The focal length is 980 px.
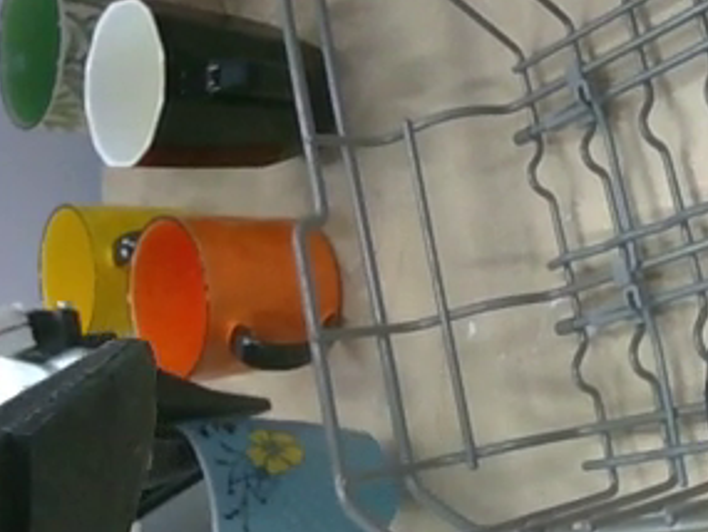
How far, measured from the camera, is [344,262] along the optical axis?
0.536m

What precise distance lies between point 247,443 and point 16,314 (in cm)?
13.2

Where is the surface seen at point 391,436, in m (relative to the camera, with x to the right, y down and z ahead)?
(0.020, 0.088, 0.508)

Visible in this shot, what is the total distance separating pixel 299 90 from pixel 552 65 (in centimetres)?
10.9

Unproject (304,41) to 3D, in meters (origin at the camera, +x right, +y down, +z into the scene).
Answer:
(-0.026, -0.121, 0.529)

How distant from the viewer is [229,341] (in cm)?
48.7

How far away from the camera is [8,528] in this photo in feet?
0.339

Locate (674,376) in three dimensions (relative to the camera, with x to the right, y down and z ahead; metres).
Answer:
(0.124, 0.043, 0.369)

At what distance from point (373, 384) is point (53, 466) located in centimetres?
41.0

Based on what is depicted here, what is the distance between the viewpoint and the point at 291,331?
505mm

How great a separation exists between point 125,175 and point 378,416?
330 millimetres

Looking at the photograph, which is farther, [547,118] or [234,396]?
[234,396]

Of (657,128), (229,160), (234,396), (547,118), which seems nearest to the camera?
(657,128)

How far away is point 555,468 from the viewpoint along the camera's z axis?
0.421 m

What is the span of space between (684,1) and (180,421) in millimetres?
266

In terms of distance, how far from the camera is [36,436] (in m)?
0.109

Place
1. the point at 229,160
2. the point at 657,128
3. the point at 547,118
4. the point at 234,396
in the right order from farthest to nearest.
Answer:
the point at 229,160 → the point at 234,396 → the point at 547,118 → the point at 657,128

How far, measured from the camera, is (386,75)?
502mm

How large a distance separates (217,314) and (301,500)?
10.7cm

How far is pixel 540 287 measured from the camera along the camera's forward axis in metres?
0.424

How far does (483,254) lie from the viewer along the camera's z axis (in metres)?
0.451

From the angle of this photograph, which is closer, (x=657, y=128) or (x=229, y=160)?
(x=657, y=128)
